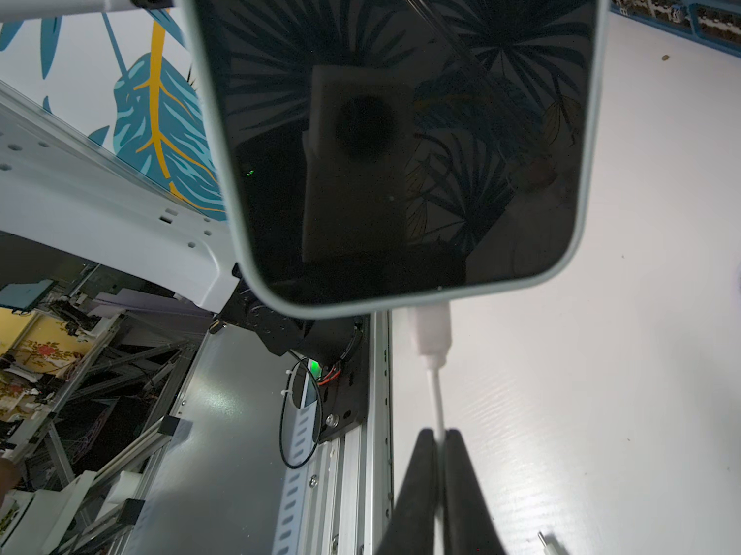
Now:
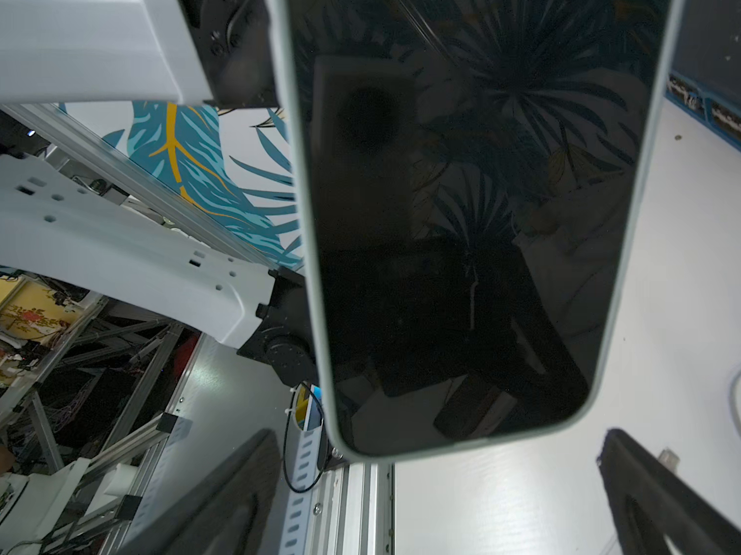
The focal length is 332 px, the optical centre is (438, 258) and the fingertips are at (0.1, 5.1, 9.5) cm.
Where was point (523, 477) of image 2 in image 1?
[524, 414]
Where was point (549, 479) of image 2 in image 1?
[552, 410]
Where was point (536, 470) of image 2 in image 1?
[538, 403]
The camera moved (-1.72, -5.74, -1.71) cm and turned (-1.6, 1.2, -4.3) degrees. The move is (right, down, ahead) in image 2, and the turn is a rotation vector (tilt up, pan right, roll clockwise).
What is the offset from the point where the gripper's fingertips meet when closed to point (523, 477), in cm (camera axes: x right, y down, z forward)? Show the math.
Same point in image 1: (524, 414)
Lens distortion: small
With the camera's turn undone = (524, 414) rotated by (1.6, -1.2, 4.3) degrees = (504, 408)
Disparity in y = 408 - 477 = -69 px
Pixels from centre = 408 - 258 = 150 px
Depth = (focal length × move down - pixels from centre × move ahead) / disparity = (332 × (-5.74) - 150 × (-1.71)) / (-69) = (-1905.68 - (-256.5)) / (-69) = -1649.18 / (-69) = 23.9 cm
Right of the camera ≈ 6.1 cm
Down from the camera ≈ 14.8 cm
From the fingertips = (right, down, depth) - fingertips = (6.1, 14.8, 23.9) - (0.1, 5.1, 9.5) = (6.0, 9.7, 14.4) cm
Would closing now pinch that exact spot? no
